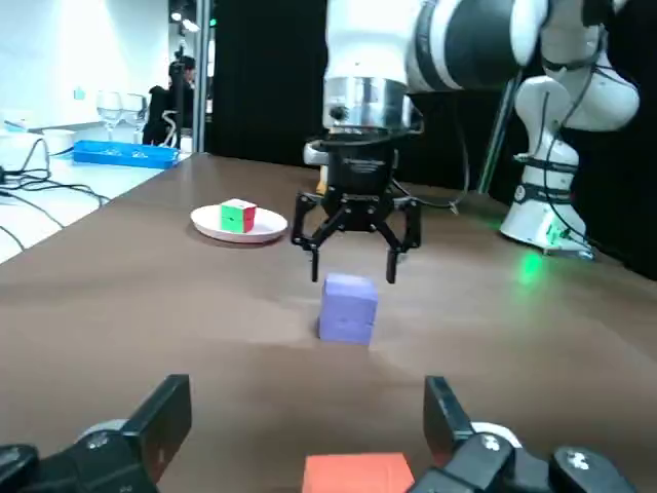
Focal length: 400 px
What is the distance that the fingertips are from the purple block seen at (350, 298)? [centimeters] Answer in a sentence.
The distance from the fingertips to the purple block seen at (350, 298) is 29 cm.

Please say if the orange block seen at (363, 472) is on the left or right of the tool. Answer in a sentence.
To line up with the orange block seen at (363, 472), the gripper must shift right.

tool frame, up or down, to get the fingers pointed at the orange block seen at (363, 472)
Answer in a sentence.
In the tool frame, pointing straight at the orange block seen at (363, 472) requires the gripper to move down.

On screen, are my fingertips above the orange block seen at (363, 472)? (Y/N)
Y.

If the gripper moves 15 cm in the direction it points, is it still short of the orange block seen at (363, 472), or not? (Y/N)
N

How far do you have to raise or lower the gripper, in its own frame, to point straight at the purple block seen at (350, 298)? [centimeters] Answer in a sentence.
The gripper's vertical error to the purple block seen at (350, 298), expressed in its own frame, is 4 cm down.

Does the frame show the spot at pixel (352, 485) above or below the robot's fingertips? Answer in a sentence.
The spot at pixel (352, 485) appears below the robot's fingertips in the frame.

